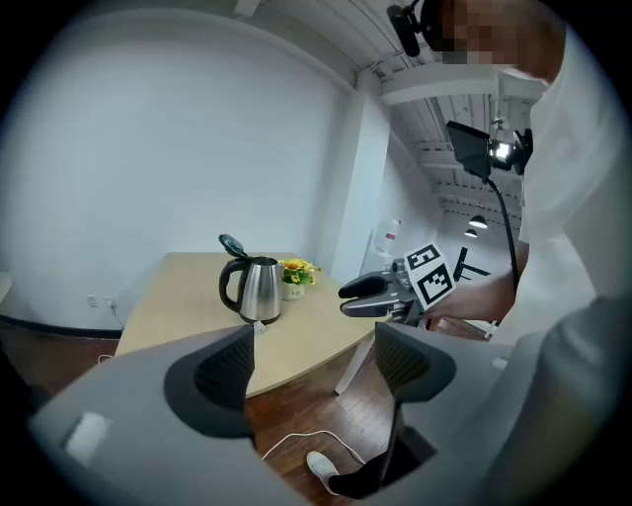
Where in the image can you see the teapot?
(256, 290)
The surface at (398, 306) and the surface at (338, 334): which of them is farther from the lens?
the surface at (338, 334)
Please identify which of the surface at (252, 268) and the surface at (395, 209) is nearest the camera.
the surface at (252, 268)
